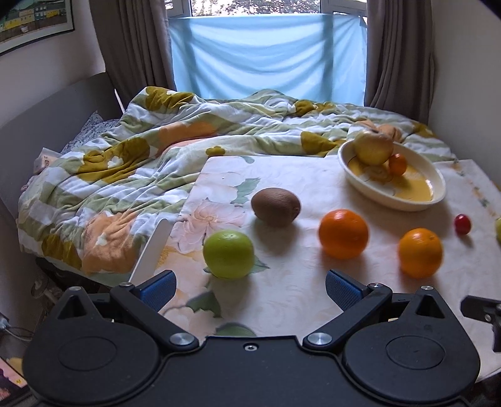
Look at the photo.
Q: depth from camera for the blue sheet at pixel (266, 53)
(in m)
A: roughly 1.216 m
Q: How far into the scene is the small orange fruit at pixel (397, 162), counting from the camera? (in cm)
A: roughly 32.4 cm
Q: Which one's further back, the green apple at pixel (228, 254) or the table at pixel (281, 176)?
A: the table
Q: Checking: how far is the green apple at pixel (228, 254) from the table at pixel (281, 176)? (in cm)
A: roughly 19.7 cm
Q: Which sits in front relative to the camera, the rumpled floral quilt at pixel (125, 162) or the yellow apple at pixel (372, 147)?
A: the yellow apple
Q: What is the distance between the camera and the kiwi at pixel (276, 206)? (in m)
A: roughly 0.266 m
